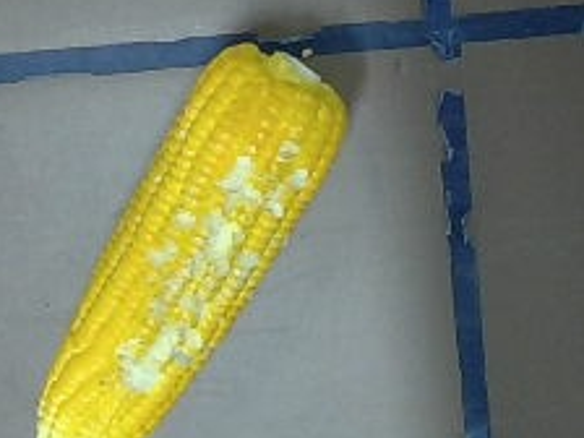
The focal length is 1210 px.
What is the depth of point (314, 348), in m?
0.448
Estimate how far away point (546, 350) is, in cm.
45.3
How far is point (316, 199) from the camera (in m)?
0.432
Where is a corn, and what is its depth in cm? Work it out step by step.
Location: (246, 155)
Endpoints: (107, 247), (234, 318)
Size in pixels = √((234 - 107)² + (318 - 247)²) = 145 px
Physical size ≈ 4.8 cm
Distance = focal length × physical size / size in pixels = 1210 × 4.8 / 145 = 40.1 cm
